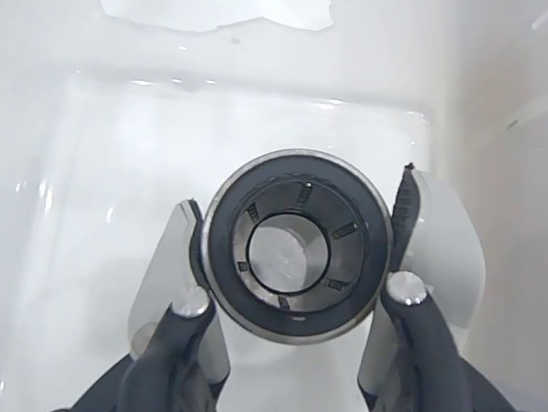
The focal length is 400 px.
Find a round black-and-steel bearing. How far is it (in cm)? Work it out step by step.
Position in the image: (231, 245)
Edge pixels: (292, 343), (300, 150)
Apparent span = √((300 - 292)² + (343 - 150)²) = 193 px
Actual span ≈ 5.2 cm
Distance from the camera = focal length × actual span / apparent span = 400 × 5.2 / 193 = 10.8 cm
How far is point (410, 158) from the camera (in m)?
0.18
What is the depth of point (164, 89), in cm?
17.8
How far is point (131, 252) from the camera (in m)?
0.17
